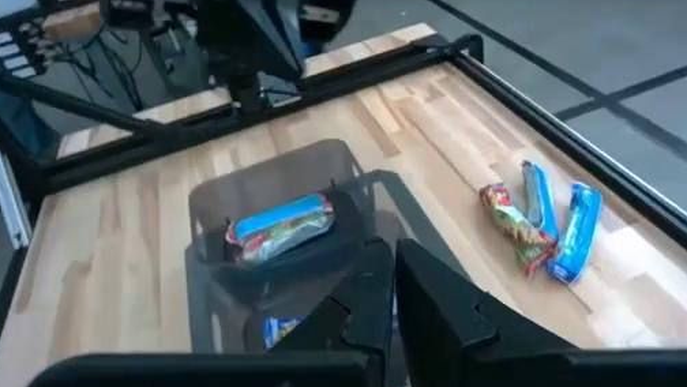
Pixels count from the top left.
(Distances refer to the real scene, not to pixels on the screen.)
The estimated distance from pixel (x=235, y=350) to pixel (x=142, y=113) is 596 mm.
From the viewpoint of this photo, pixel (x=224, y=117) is 787 mm away.
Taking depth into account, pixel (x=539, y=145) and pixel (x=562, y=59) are 2054 mm apart.
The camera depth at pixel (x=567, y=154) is 566 mm.
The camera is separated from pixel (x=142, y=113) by 867 mm.
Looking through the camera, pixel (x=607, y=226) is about 475 mm away.
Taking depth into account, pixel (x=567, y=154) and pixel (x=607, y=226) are 126 mm apart.
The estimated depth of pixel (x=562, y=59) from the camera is 2317 mm.
